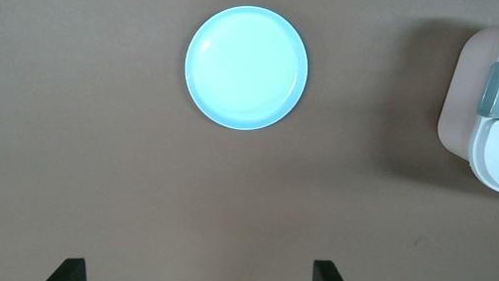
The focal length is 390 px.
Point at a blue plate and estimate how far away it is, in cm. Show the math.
Pixel: (245, 62)
Edges: (246, 6), (246, 129)
Apparent size = 129 − 6 = 123 px
Physical size ≈ 18.6 cm
Distance from the camera = focal length × physical size ÷ apparent size = 390 × 18.6 ÷ 123 = 59.0 cm
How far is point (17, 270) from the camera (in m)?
0.682
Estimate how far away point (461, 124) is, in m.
0.523
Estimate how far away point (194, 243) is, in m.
0.663
